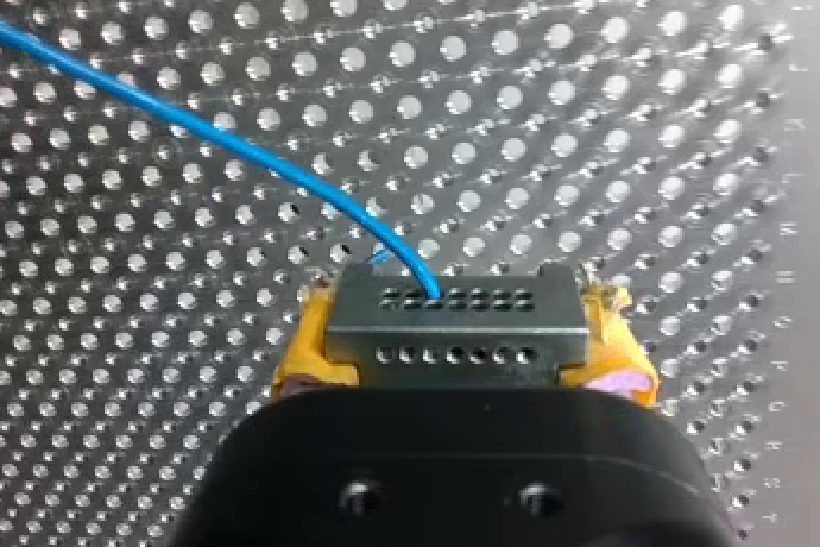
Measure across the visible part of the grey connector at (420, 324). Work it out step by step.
Real size ≈ 4.4 cm
Opposite edges: (326, 324), (585, 324)
Apparent size = 585 - 326 = 259 px
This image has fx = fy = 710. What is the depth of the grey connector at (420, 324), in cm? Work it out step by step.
Depth = focal length · real size / apparent size = 710 · 4.4 / 259 = 12.1 cm
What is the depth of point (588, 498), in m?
0.07
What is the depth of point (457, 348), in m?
0.12
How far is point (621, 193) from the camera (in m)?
0.29
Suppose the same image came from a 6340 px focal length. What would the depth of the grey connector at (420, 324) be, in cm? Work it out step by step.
Depth = focal length · real size / apparent size = 6340 · 4.4 / 259 = 107.7 cm
